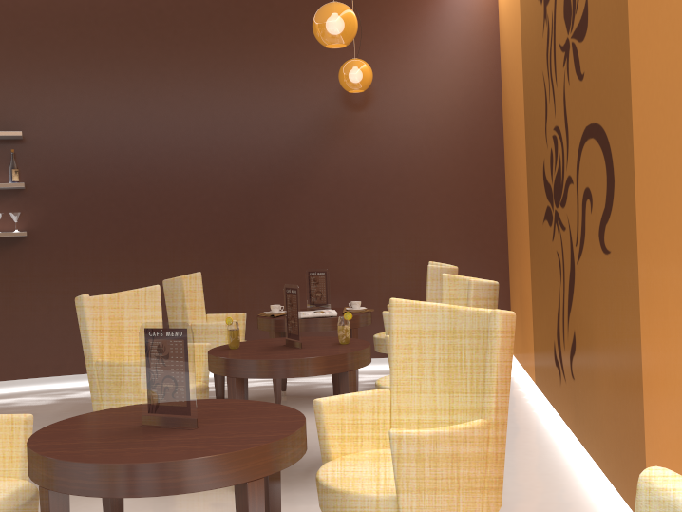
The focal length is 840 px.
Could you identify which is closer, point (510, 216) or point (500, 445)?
point (500, 445)

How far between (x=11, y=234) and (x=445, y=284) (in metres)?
4.17

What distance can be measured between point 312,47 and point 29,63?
8.35ft

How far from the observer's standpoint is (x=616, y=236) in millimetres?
3490

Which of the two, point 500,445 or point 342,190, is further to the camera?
point 342,190

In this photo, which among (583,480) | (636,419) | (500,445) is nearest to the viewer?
(500,445)

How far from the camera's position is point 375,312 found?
25.8 ft

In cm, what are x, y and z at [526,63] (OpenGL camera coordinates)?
(132, 137, -598)

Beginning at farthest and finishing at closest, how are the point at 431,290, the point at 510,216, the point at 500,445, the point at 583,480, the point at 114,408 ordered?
the point at 510,216
the point at 431,290
the point at 583,480
the point at 114,408
the point at 500,445

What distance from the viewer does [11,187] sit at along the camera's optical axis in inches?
286

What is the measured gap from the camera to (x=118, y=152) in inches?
303

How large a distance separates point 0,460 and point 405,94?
5.59m

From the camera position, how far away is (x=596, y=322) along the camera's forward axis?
3.97 meters

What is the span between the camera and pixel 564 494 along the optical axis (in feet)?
13.1

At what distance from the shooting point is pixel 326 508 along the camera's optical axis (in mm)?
2760

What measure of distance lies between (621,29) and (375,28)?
4.77 metres

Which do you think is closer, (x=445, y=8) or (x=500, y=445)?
(x=500, y=445)

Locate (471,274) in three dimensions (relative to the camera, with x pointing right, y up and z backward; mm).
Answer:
(1207, -175, -7803)

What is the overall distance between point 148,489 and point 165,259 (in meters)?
5.64

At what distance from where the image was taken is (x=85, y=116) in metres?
7.61

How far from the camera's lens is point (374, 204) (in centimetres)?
784

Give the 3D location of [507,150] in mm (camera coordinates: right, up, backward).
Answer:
(1476, 935, -7462)

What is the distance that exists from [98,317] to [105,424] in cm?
203
